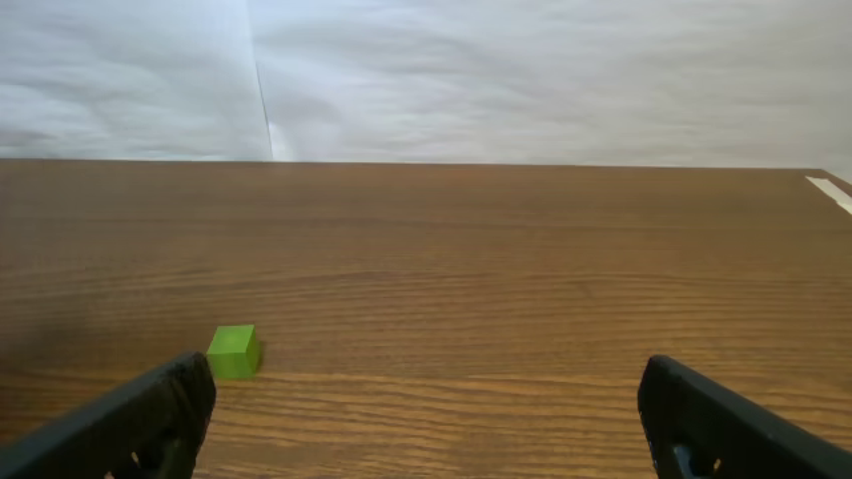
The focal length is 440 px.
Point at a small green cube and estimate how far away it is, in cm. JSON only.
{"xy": [234, 347], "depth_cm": 29.7}
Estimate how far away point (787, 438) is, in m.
0.062
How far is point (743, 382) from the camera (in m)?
0.307
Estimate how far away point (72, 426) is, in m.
0.064
